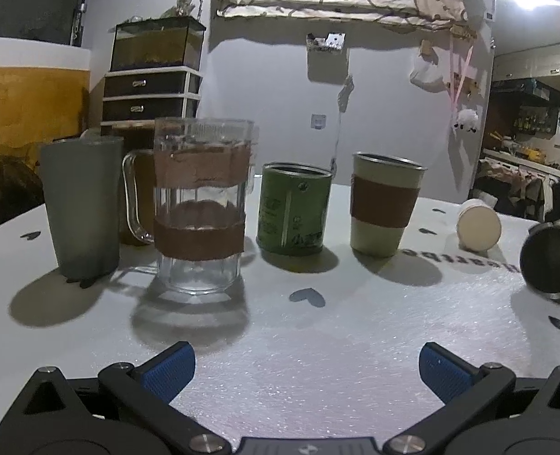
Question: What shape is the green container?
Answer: Cylindrical

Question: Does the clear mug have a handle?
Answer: Yes, the clear mug has a handle on its left side.

Question: Depth check: is the grey tumbler seen at column 83, row 207 in front of the green tin seen at column 294, row 209 from the camera's point of view? (Y/N)
Answer: Y

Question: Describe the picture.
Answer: Several cups and containers, including a clear mug with brown bands and a green tin, sit on a white surface in front of a gripper with blue pads, with a cluttered room behind.

Question: Which one is deeper in the image, the sleeved beige cup seen at column 385, row 204 or point column 257, row 376?
Answer: sleeved beige cup seen at column 385, row 204

